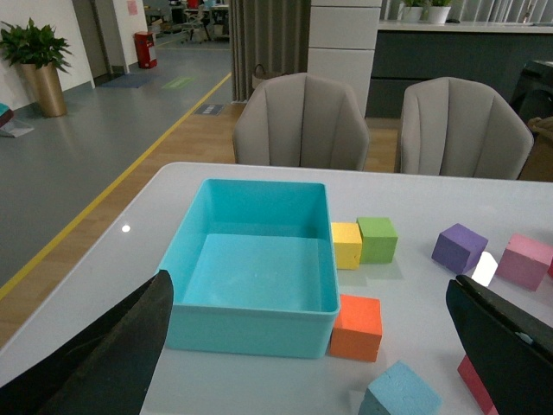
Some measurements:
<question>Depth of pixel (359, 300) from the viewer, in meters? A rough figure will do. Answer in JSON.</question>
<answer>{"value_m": 0.47}</answer>
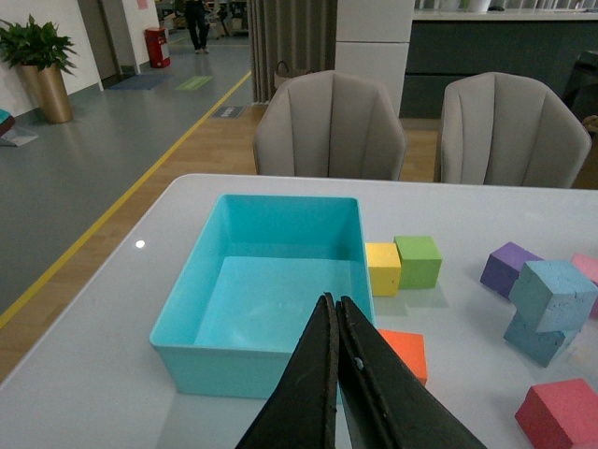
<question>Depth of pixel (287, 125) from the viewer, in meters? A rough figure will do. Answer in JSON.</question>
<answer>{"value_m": 1.02}</answer>
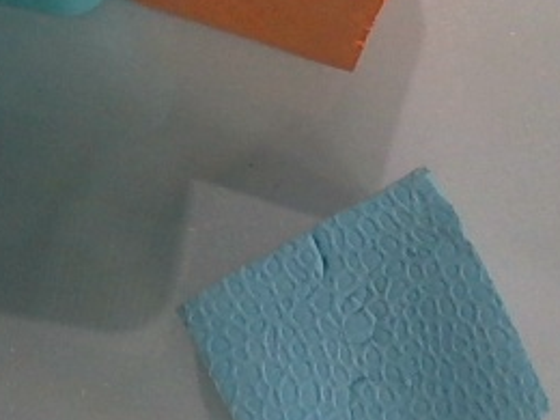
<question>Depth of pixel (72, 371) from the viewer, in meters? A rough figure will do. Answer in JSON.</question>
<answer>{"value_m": 0.23}</answer>
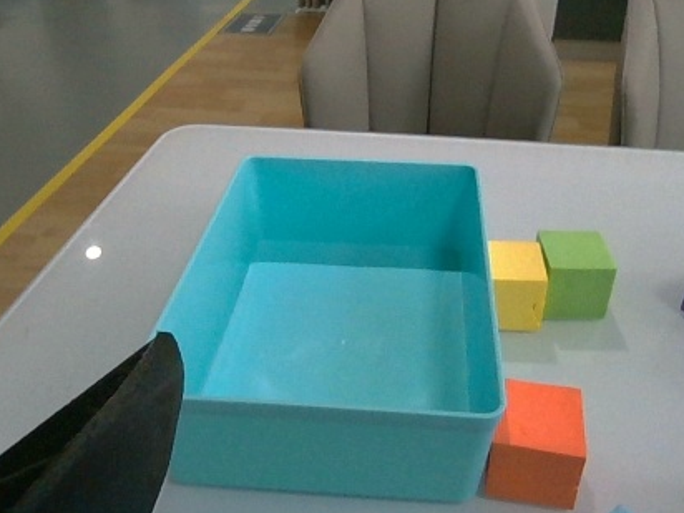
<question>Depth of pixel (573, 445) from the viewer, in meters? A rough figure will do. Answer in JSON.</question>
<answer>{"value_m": 0.43}</answer>
